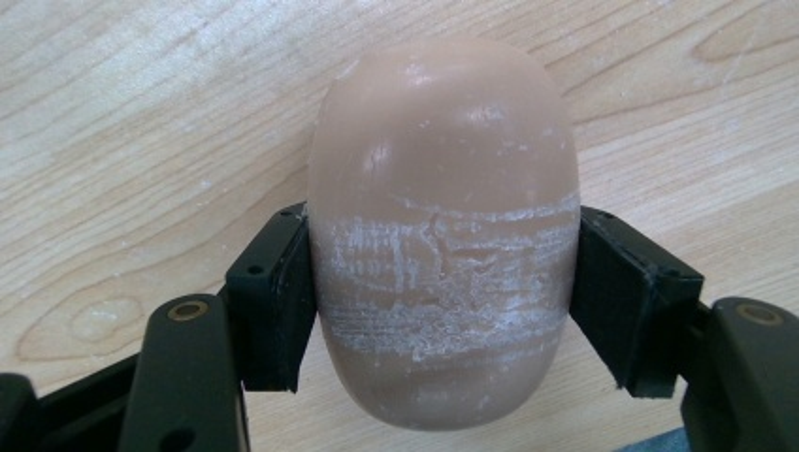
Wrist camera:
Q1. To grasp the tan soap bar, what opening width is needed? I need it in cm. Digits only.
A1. 4.7

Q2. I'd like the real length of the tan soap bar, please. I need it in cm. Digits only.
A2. 7.3

